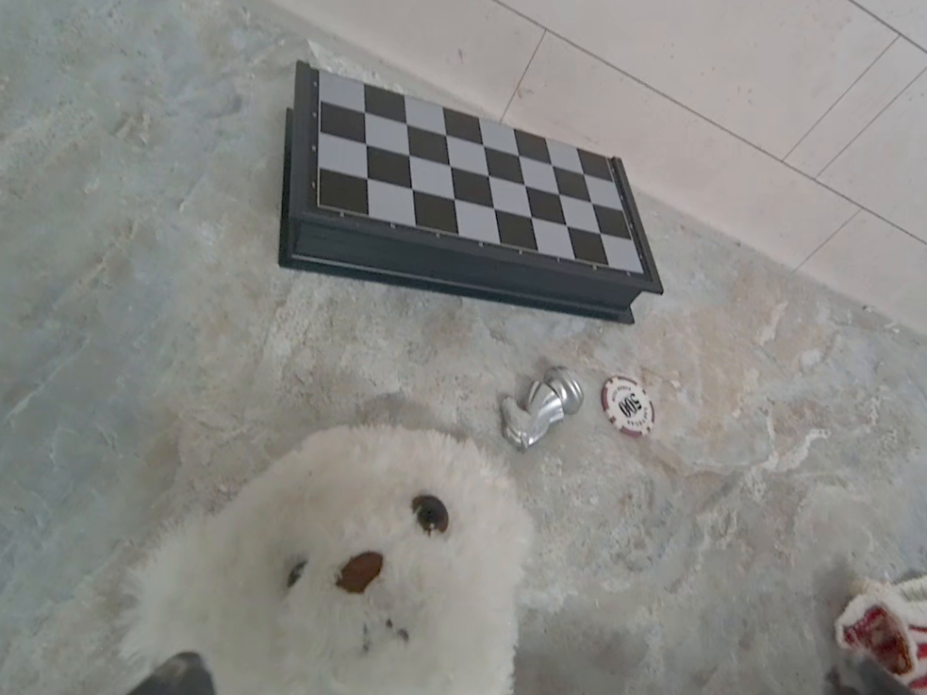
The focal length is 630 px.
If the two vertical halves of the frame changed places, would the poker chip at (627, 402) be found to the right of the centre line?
No.
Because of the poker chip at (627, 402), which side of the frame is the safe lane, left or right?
Left.
